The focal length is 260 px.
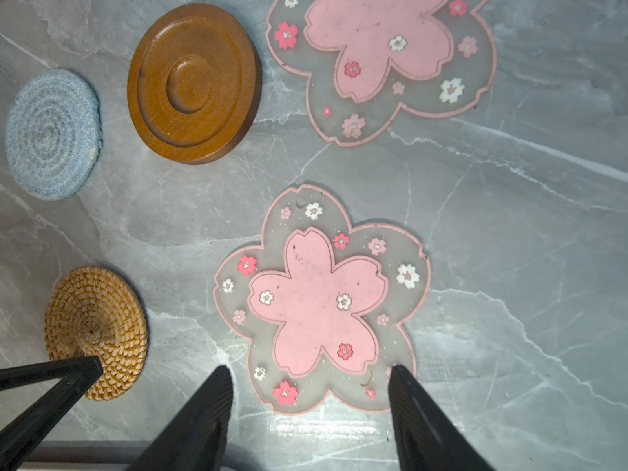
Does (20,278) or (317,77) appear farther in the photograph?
(20,278)

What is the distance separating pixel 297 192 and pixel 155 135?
0.396 feet

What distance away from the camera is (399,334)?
0.591ft

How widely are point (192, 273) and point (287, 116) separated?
136 mm

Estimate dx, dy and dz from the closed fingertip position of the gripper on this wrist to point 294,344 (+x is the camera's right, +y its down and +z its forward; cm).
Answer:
(-1.4, 2.6, 9.9)

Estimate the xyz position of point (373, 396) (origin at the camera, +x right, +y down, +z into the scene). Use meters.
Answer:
(0.040, 0.103, 0.184)

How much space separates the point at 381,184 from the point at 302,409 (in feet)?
0.53

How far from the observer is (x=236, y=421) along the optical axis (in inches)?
8.18

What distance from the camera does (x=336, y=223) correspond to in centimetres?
18.7

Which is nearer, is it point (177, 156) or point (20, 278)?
point (177, 156)

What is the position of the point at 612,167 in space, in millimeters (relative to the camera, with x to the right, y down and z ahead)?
(171, -36, 153)

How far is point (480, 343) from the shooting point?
17.0cm

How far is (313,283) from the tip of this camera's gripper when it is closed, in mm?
96

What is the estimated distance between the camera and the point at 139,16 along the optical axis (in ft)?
0.71

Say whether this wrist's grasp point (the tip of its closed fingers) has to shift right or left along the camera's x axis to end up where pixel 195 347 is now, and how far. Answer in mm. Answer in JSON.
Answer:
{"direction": "left", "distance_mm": 95}

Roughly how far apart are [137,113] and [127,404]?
228 millimetres

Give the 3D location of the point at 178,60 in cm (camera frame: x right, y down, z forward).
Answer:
(-10.4, -12.6, 19.9)

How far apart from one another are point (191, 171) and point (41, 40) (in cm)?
19.9

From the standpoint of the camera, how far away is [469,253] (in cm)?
17.0

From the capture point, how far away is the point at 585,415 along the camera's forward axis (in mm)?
161

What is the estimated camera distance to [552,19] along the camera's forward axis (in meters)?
0.16

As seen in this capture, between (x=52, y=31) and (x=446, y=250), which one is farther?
(x=52, y=31)

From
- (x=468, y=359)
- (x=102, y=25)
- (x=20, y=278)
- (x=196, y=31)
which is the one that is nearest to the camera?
(x=468, y=359)

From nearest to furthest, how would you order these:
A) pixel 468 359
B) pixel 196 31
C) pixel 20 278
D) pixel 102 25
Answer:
pixel 468 359 → pixel 196 31 → pixel 102 25 → pixel 20 278

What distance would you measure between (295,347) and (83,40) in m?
0.31

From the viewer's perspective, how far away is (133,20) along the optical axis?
0.22m

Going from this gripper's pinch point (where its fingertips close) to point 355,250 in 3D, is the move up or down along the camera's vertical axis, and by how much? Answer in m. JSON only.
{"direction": "up", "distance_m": 0.039}
